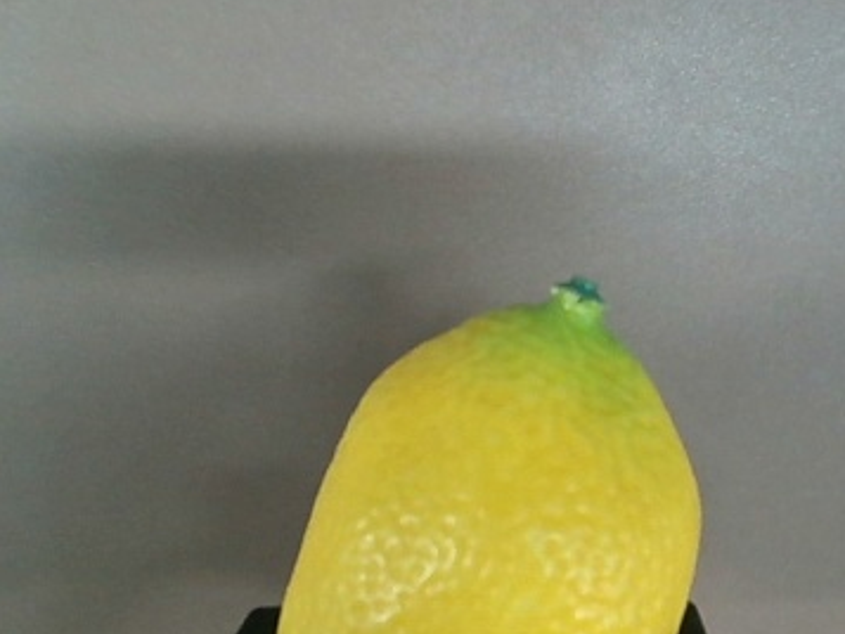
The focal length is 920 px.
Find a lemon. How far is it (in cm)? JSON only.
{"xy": [484, 609], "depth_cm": 12.0}
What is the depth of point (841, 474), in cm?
24.6
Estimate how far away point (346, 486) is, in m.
0.132
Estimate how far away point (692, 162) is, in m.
0.232
